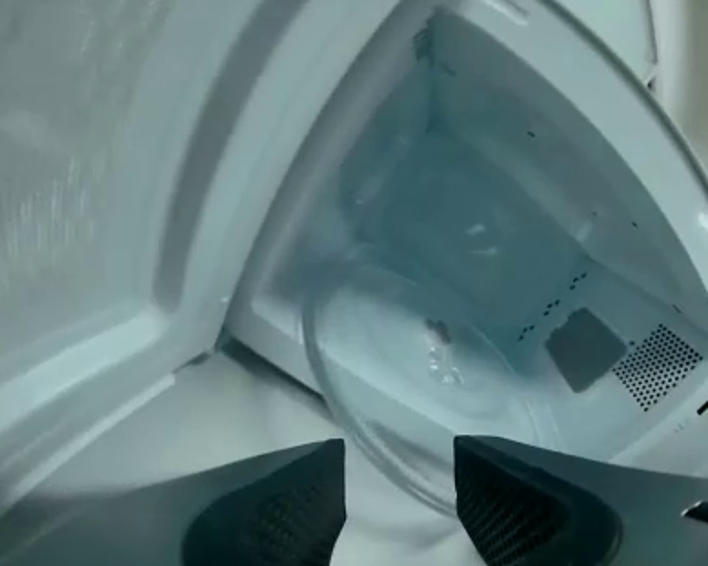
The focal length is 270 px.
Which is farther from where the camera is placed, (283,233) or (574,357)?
(574,357)

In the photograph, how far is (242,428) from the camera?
0.146 m

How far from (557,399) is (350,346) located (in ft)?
0.702

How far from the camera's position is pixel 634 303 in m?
0.180

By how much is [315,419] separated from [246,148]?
15.9 centimetres

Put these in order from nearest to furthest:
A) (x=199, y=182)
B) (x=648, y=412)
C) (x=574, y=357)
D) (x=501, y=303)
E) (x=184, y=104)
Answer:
(x=184, y=104)
(x=199, y=182)
(x=648, y=412)
(x=574, y=357)
(x=501, y=303)

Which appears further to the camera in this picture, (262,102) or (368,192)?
(368,192)

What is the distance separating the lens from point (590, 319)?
0.739 feet

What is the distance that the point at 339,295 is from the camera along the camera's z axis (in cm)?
21.8

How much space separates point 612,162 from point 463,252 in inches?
9.99

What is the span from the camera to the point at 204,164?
0.091m

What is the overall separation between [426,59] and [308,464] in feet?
0.676

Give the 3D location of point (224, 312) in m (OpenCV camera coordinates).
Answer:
(-0.076, 0.016, 0.157)

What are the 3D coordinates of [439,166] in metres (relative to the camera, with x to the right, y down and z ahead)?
(0.106, -0.152, 0.328)

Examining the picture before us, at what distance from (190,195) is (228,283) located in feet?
0.187

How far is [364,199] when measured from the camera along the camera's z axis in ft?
1.130

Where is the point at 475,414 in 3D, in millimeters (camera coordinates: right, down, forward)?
(94, 104, 187)

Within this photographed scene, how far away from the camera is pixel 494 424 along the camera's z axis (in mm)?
185

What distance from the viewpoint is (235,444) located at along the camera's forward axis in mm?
136

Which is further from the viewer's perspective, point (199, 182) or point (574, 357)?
point (574, 357)

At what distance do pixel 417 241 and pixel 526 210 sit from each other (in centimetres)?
14.9

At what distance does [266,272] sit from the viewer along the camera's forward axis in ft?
0.531

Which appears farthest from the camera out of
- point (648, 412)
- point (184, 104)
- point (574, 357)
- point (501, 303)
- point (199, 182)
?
point (501, 303)
